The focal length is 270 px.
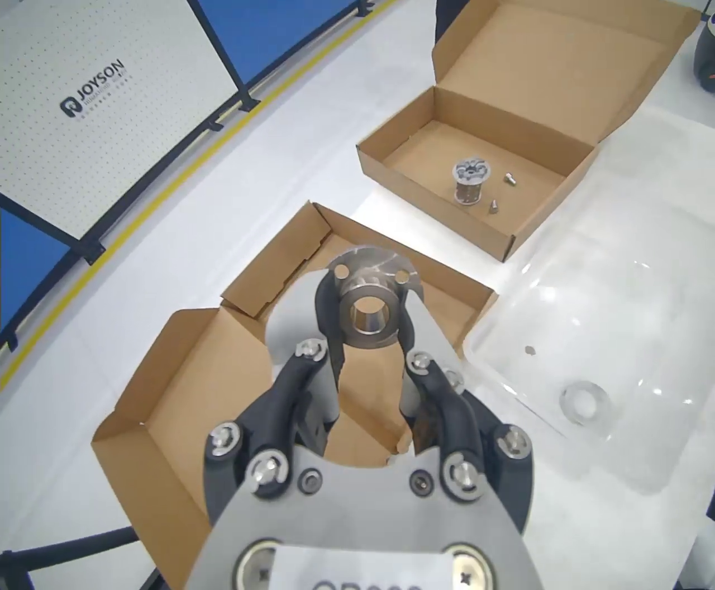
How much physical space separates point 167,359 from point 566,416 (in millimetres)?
511

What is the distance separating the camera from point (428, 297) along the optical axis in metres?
0.391

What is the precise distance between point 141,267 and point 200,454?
1.520 metres

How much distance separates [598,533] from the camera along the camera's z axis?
0.245 m

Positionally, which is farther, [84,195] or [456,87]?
[84,195]

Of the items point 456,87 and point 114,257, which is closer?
point 456,87

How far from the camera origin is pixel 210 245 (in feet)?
4.567

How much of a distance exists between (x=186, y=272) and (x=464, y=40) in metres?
1.433

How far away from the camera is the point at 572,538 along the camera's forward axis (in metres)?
0.250

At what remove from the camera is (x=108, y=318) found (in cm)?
131.9

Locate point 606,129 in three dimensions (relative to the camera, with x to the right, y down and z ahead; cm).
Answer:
(36.1, -24.0, 35.0)

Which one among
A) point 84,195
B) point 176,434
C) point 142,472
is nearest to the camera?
point 142,472

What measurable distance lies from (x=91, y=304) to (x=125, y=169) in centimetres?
80.1

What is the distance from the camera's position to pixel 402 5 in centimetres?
200.8

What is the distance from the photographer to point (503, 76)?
0.438 m

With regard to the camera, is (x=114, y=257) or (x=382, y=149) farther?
(x=114, y=257)

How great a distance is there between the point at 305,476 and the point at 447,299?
35.2 centimetres

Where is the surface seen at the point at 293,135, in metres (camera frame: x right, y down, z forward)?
(-0.380, -0.982, 1.602)

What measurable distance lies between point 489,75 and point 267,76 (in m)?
2.029

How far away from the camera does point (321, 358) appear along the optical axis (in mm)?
92

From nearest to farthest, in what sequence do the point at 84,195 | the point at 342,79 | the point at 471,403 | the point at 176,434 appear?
the point at 471,403
the point at 176,434
the point at 84,195
the point at 342,79

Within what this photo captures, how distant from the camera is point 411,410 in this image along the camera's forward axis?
0.092 m

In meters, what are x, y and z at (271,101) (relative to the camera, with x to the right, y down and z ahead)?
(-0.580, -1.338, 1.783)
